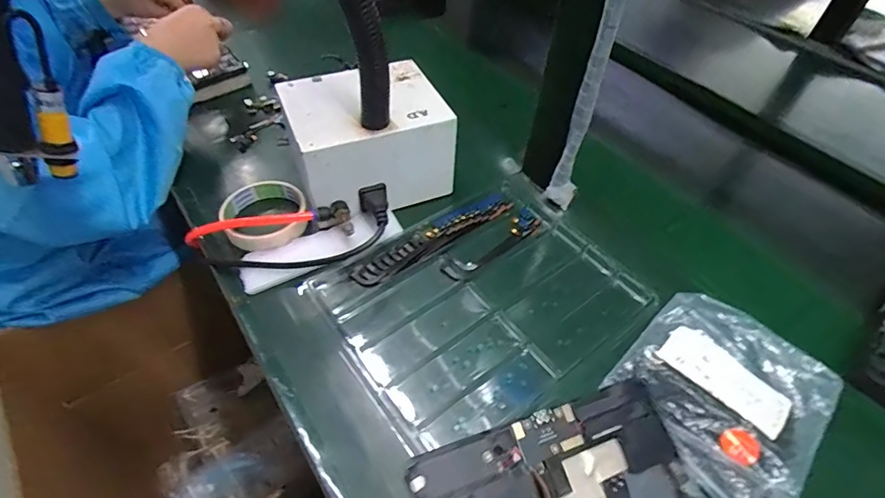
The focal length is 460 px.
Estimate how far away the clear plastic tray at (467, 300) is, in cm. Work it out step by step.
Edges: (370, 401), (625, 268)
Real size ~ 27.5 cm
Size in pixels = sqrt((625 - 370)**2 + (401 - 268)**2) = 288 px
Depth = focal length * real size / size in pixels = 460 * 27.5 / 288 = 43.9 cm
